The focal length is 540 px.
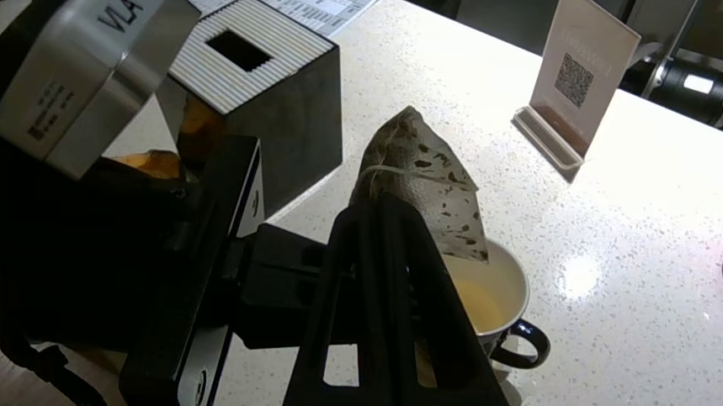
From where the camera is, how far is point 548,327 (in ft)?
1.611

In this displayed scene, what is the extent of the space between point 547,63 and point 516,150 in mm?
98

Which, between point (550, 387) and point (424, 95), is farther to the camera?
point (424, 95)

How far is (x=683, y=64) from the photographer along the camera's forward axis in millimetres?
1288

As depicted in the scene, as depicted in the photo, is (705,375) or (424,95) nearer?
(705,375)

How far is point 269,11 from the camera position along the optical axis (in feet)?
1.767

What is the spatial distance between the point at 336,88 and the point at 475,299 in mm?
241

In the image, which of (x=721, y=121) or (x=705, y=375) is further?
(x=721, y=121)

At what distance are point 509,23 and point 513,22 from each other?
14 mm

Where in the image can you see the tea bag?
[425,183]

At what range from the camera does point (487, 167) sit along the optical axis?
0.612 meters

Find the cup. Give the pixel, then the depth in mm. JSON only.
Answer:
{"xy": [496, 300], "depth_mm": 439}

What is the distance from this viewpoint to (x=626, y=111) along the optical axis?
2.167 ft

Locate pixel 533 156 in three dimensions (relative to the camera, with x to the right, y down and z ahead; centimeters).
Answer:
(18.9, -5.1, 62.1)

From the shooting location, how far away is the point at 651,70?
1.648 m

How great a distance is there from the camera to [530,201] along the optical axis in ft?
1.905

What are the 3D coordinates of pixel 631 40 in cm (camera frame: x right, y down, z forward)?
(23.5, -14.2, 49.8)

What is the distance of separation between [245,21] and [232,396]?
1.147ft

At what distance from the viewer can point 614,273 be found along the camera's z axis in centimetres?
52.3
